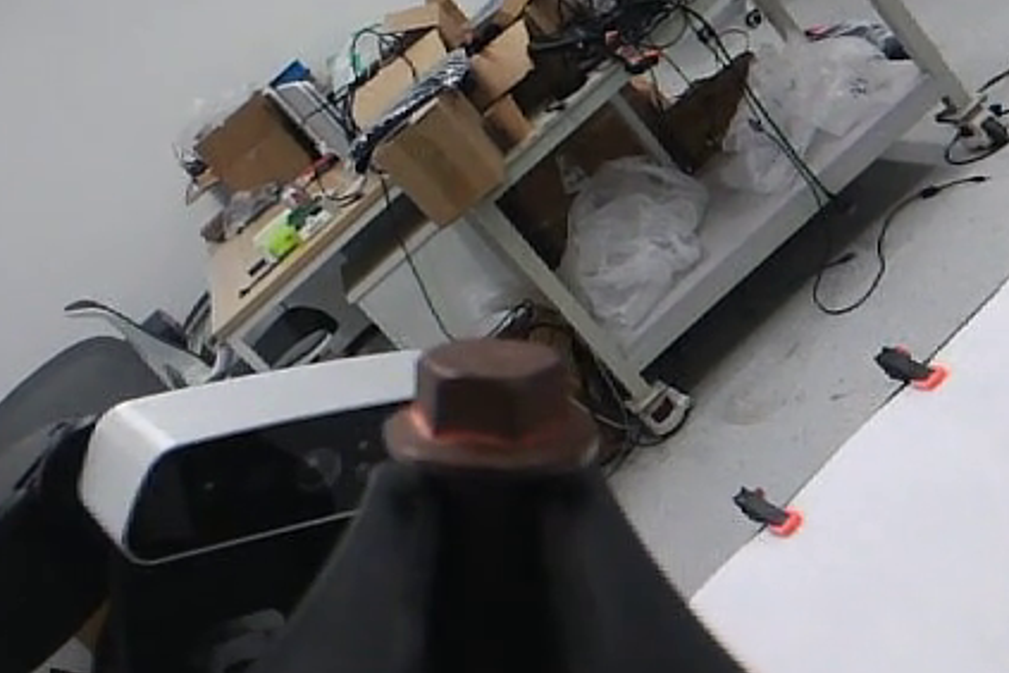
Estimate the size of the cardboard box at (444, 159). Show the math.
Real size ≈ 22.8 cm
Edges: (408, 196), (482, 122)
Size in pixels = √((482 − 408)² + (196 − 122)²) = 105 px
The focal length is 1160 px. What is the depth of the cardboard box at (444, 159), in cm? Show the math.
Distance from the camera = focal length × real size / size in pixels = 1160 × 22.8 / 105 = 251.9 cm
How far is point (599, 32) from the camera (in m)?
2.703
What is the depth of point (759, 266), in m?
2.975
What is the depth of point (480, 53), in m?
2.733
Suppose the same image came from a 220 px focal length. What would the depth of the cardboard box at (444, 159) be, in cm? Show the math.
Distance from the camera = focal length × real size / size in pixels = 220 × 22.8 / 105 = 47.8 cm
